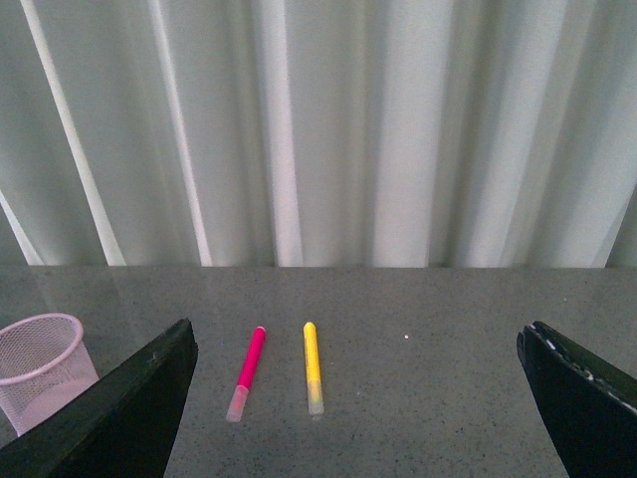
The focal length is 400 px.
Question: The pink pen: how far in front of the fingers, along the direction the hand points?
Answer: Roughly 230 millimetres.

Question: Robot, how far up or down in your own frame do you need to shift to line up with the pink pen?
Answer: Down by 287 millimetres.

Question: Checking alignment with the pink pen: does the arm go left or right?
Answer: Left.

